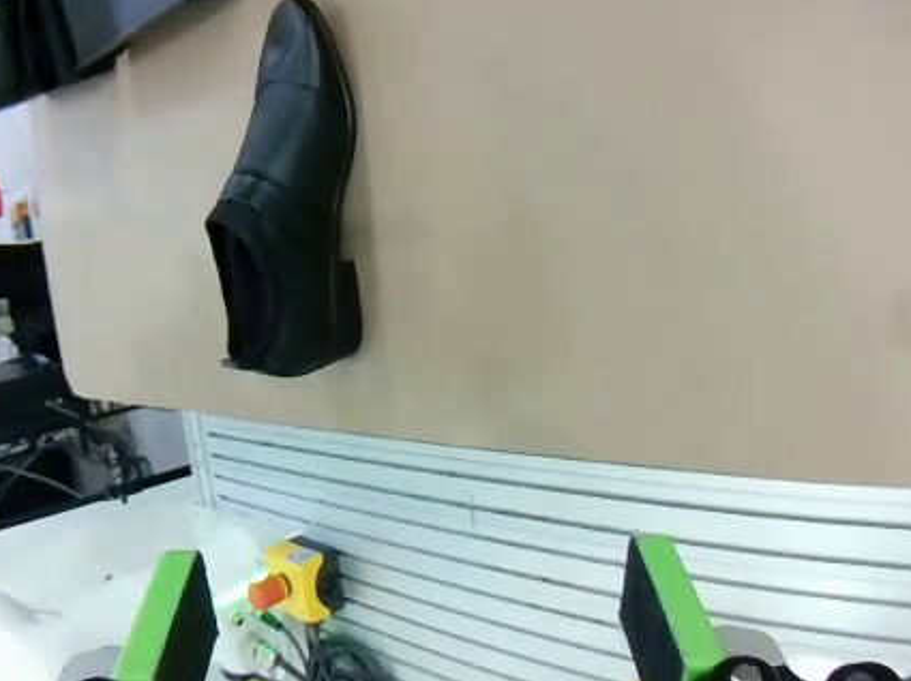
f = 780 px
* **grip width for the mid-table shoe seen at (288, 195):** 9 centimeters
